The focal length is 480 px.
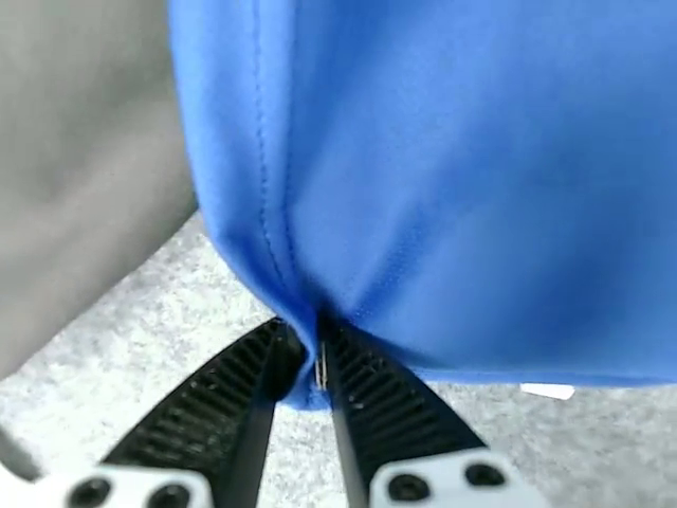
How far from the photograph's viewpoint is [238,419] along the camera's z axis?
0.09m

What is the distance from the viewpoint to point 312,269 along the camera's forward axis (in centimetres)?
11.7

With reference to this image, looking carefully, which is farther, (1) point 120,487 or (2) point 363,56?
(2) point 363,56

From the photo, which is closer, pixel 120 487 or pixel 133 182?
pixel 120 487

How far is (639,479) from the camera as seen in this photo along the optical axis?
6.24 inches

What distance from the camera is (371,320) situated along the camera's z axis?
12.3 centimetres

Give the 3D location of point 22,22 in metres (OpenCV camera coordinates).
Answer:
(-0.059, -0.044, 0.093)

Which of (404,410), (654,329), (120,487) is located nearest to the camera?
(120,487)

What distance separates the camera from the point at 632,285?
117 millimetres

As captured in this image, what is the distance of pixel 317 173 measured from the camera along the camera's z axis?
0.351 feet

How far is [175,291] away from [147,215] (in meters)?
0.02

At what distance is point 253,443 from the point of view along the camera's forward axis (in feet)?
0.30

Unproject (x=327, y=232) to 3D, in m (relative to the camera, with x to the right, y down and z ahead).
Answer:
(0.000, -0.004, 0.114)

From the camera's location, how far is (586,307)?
0.12 m

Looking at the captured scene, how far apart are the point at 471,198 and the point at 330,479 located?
10.0cm

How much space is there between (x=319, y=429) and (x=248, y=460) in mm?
58

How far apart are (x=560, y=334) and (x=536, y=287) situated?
16 millimetres

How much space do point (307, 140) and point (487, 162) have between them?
4.1 cm

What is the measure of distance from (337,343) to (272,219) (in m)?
0.03

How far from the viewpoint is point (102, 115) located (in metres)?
0.10

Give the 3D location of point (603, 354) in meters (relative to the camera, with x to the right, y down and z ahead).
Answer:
(0.071, 0.027, 0.124)

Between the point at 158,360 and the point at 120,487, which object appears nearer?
the point at 120,487

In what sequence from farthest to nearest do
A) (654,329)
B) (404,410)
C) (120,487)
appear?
(654,329) → (404,410) → (120,487)
